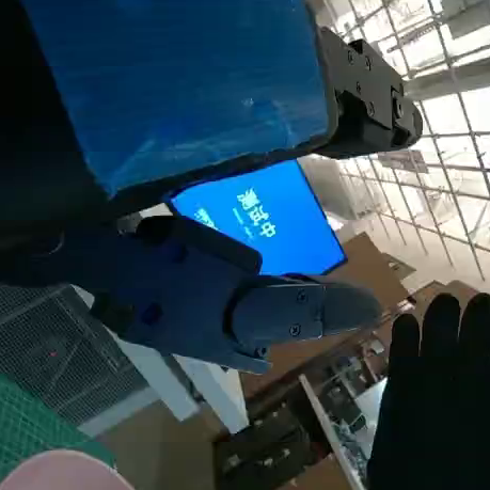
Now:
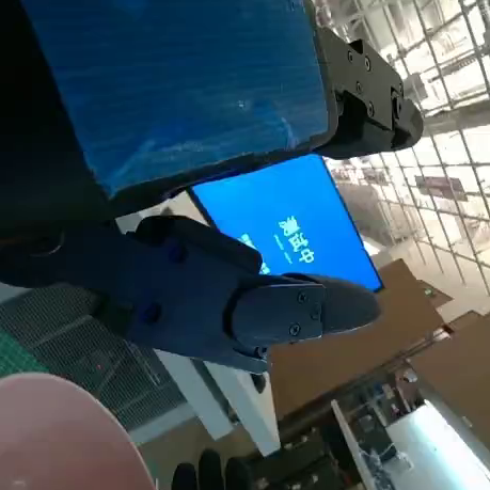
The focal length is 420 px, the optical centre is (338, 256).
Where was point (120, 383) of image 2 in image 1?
[76, 371]
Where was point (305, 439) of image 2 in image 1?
[275, 414]
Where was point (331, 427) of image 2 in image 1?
[300, 401]
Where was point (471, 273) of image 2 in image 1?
[433, 244]
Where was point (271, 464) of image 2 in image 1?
[242, 443]
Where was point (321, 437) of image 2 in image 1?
[291, 411]
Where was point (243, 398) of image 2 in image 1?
[210, 381]
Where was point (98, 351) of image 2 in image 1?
[50, 339]
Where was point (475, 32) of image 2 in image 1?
[433, 0]
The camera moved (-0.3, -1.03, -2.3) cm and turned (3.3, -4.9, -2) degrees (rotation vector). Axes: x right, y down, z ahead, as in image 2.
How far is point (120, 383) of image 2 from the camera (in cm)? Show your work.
Same point in image 1: (76, 371)
Lens distortion: small
With the camera's turn undone = (76, 371) rotated by (-3.3, 4.9, 2) degrees = (116, 383)
Disparity in x = 116 - 120 = -4 px, too small to triangulate
Estimated depth ≈ 132.2 cm
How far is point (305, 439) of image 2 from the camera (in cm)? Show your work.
Same point in image 1: (275, 414)
Lens distortion: small
With the camera's turn undone = (275, 414) rotated by (-3.3, 4.9, 2) degrees = (304, 439)
Disparity in x = 304 - 305 = -1 px, too small to triangulate
Estimated depth ≈ 285.0 cm
